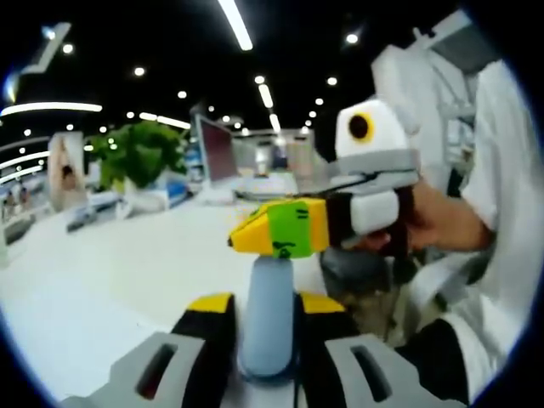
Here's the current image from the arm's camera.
(1) Estimate how far from the lens the spot at pixel (128,267) is. Give it in millimeters.
Solution: 158mm.
(2) Of the two, the spot at pixel (180,91) and the spot at pixel (140,138), which is closest to the camera?
Solution: The spot at pixel (140,138).
(3) Please tell me the depth of the spot at pixel (191,280) as seen from the camera. Give it in millimeters.
Solution: 150mm.
(4) Which has the larger depth value, the spot at pixel (348,130) or the spot at pixel (316,107)?
Solution: The spot at pixel (316,107).
